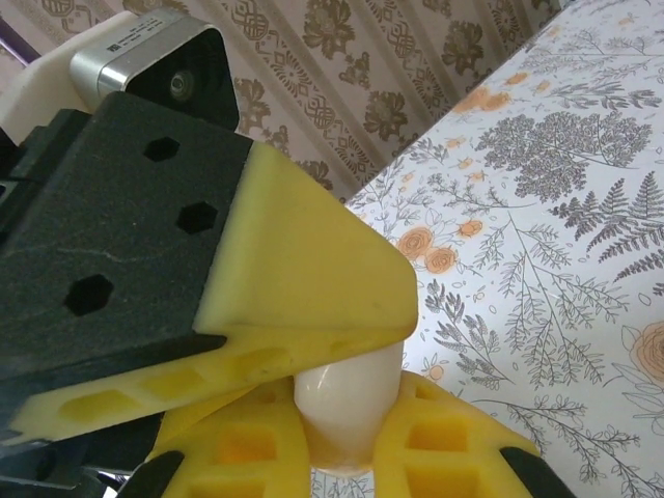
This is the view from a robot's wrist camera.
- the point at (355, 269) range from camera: 6.9 cm
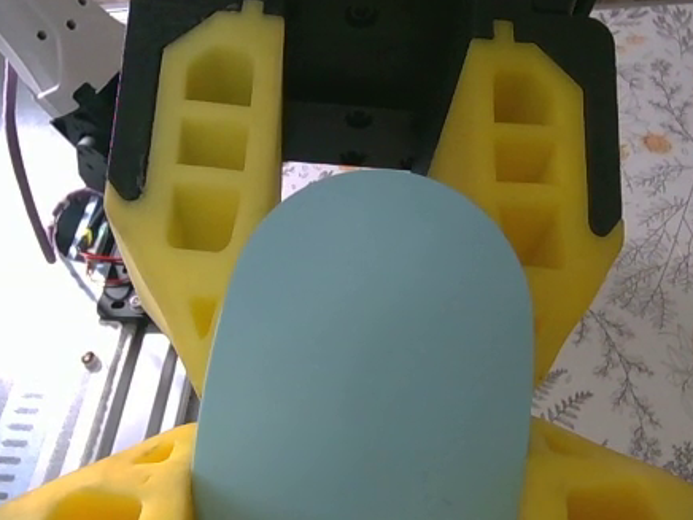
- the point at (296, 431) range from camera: 7.3 cm
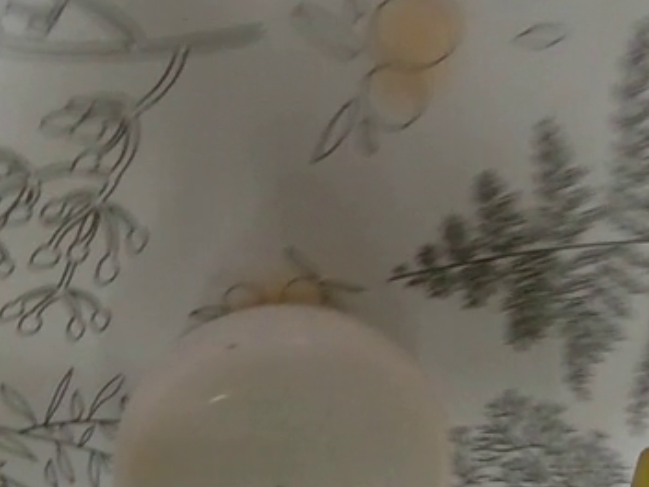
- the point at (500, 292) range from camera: 11.8 cm
